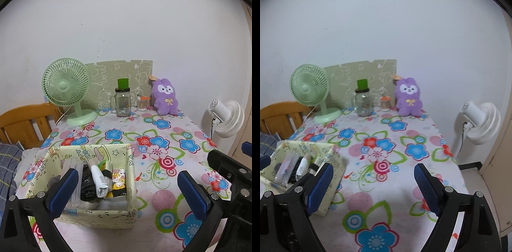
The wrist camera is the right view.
Point column 361, row 174 — depth?
A: 48.9 cm B: 30.2 cm
B
Please report the distance between the lens and point column 416, row 144.
A: 19.4 cm B: 9.2 cm C: 4.4 cm D: 40.7 cm
D
point column 409, row 182 vs the purple plush rabbit located at column 408, row 97, which is further away
A: point column 409, row 182 B: the purple plush rabbit located at column 408, row 97
B
